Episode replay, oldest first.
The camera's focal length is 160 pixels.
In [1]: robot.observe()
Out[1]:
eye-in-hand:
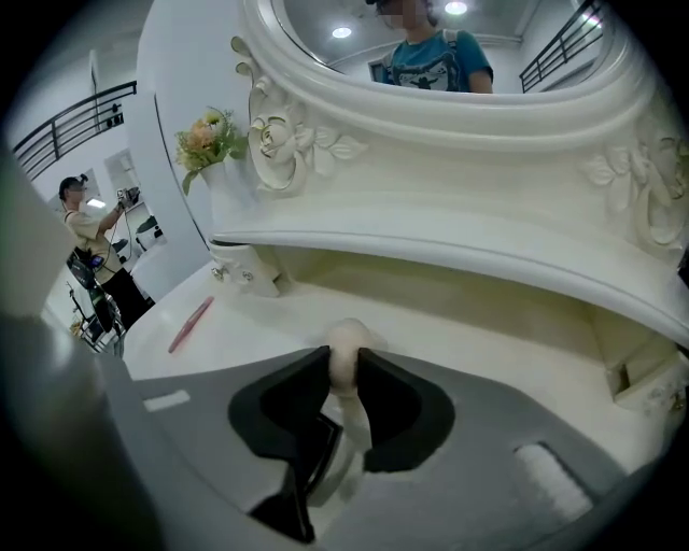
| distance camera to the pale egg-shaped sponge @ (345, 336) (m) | 0.111 |
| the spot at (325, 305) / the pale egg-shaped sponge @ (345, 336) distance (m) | 0.069 |
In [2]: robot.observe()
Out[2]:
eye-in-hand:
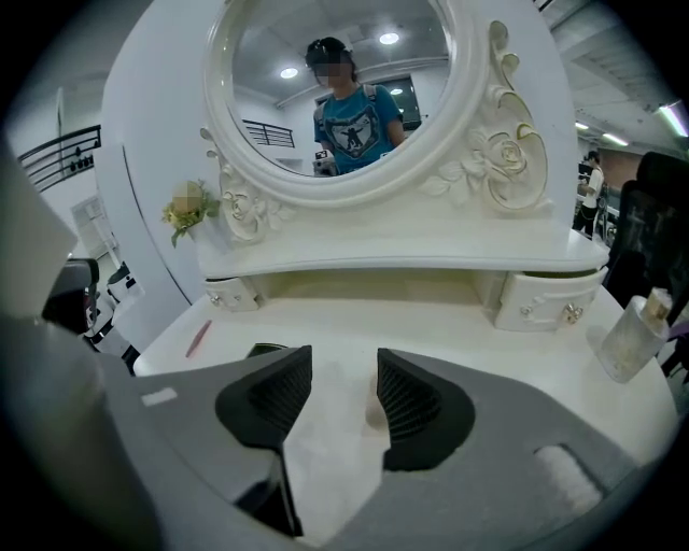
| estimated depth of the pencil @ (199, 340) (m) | 0.247 |
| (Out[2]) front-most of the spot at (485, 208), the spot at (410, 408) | spot at (410, 408) |
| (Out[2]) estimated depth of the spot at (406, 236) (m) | 0.213 |
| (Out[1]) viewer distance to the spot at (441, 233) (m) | 0.080 |
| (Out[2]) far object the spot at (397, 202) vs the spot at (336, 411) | spot at (397, 202) |
